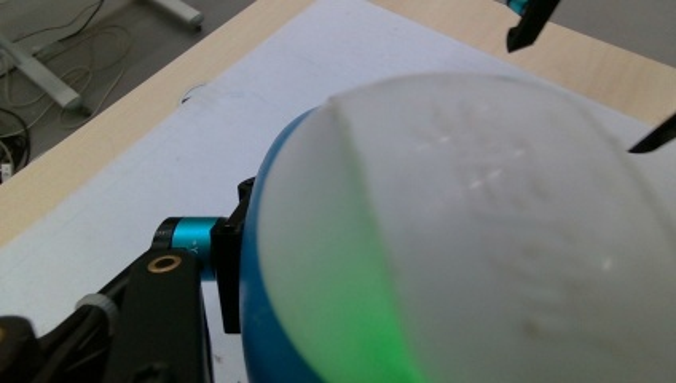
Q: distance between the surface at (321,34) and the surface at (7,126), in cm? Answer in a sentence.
Measured point to point, the surface at (321,34) and the surface at (7,126) are 146.1 cm apart.
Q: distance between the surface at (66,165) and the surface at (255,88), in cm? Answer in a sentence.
Measured point to point, the surface at (66,165) and the surface at (255,88) are 21.7 cm apart.
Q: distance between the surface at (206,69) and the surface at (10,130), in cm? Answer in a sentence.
Measured point to point, the surface at (206,69) and the surface at (10,130) are 133.0 cm apart.
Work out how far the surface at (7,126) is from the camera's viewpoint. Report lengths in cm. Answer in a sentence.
The range from the camera to the surface at (7,126) is 125.8 cm.
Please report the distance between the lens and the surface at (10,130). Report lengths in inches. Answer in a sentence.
The surface at (10,130) is at a depth of 49.3 in.
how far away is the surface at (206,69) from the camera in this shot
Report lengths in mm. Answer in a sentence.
From the lens, the surface at (206,69) is about 417 mm away.
